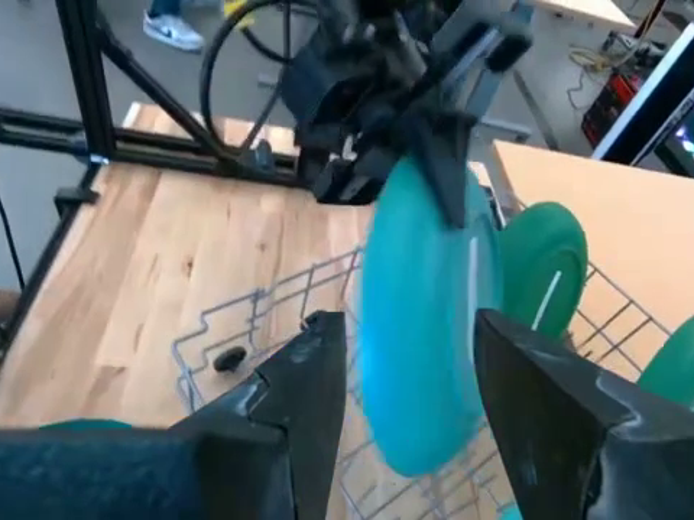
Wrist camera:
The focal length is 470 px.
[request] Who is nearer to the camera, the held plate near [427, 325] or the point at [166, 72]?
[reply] The held plate near [427, 325] is closer to the camera.
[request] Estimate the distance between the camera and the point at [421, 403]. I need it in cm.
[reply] About 27.5 centimetres from the camera.
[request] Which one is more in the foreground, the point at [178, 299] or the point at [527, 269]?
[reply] I'd say the point at [527, 269].
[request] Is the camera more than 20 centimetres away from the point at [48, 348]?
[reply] Yes.
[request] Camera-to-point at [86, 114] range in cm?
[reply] 76.5 centimetres or so.
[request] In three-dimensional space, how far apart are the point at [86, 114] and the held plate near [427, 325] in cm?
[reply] I'd say 73.4 centimetres.
